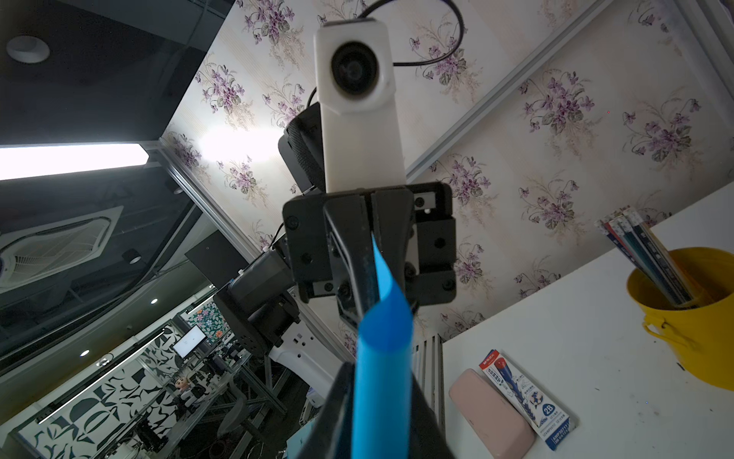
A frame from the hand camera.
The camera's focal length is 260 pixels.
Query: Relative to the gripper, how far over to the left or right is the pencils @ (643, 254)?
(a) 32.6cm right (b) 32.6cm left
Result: a
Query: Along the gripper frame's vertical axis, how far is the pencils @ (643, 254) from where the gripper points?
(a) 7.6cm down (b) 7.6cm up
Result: a
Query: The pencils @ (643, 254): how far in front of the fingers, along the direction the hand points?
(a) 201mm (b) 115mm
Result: a
